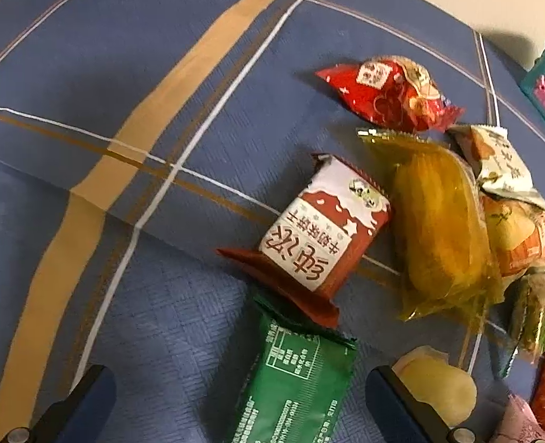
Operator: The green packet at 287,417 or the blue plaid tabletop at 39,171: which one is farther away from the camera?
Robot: The blue plaid tabletop
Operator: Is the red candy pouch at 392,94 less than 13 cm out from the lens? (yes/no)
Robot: No
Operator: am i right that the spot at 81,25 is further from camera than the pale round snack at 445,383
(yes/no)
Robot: Yes
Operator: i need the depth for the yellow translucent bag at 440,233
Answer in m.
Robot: 0.133 m
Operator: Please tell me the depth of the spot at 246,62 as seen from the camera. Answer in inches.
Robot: 8.1 in
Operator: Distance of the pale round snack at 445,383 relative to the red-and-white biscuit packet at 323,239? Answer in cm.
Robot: 8.5 cm
